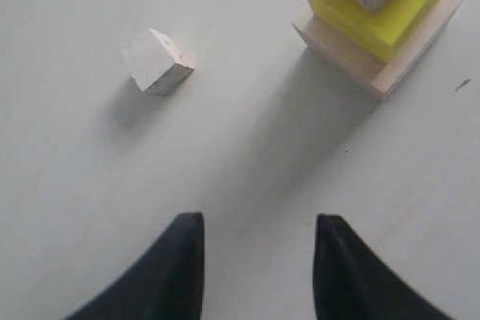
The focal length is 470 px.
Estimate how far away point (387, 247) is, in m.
0.38
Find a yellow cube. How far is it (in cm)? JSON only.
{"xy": [383, 30], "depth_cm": 25.3}
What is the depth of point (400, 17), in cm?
25.1
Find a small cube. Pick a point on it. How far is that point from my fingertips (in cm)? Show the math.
Where the fingertips would meet: pixel (265, 249), depth ≈ 12.0 cm
Small cube: pixel (156, 64), depth ≈ 39.4 cm
Forward = object depth - fingertip depth = 39.4 - 12.0 = 27.4 cm
Right of the fingertips ≈ -8.6 cm
Down from the fingertips ≈ -8.0 cm
Distance = √(forward² + right² + down²) = √(27.4² + (-8.6)² + (-8.0)²) = 29.8 cm
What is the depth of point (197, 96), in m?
0.43
